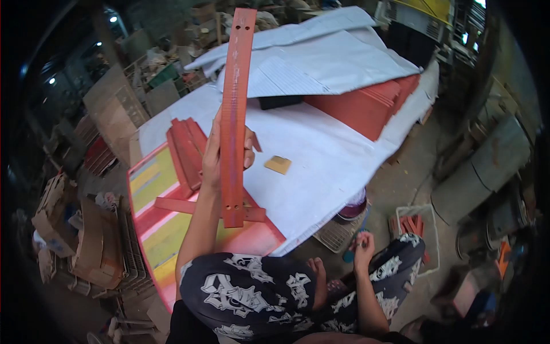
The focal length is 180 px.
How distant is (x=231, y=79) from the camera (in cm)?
22.5

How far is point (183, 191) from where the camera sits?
475mm

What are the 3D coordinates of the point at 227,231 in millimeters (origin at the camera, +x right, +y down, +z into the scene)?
(-129, 159, 415)

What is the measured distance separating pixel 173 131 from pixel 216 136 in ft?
1.663

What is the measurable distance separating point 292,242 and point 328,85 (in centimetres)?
43.0

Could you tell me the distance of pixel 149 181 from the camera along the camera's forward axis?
20.44 inches

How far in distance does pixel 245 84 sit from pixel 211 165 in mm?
133

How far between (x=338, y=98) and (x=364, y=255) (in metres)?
0.499

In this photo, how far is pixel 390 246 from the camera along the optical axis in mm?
506

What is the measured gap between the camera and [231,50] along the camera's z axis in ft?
0.689

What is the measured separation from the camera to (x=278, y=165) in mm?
519

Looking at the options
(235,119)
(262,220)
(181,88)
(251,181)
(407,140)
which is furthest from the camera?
(181,88)

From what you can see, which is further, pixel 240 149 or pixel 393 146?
pixel 393 146

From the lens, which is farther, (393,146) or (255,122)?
(255,122)

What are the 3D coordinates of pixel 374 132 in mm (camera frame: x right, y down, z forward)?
(314, -117, 509)

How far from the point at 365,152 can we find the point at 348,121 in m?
0.126

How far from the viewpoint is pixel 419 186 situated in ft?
3.656

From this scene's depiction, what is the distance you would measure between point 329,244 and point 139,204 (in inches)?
35.57

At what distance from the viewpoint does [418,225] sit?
860 mm

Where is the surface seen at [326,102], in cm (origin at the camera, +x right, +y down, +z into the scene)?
(17.4, -23.6, 58.8)

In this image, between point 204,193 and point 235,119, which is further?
point 204,193

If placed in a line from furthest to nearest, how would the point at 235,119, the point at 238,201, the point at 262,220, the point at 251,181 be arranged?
the point at 251,181 > the point at 262,220 > the point at 238,201 > the point at 235,119

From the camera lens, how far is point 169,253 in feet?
1.255
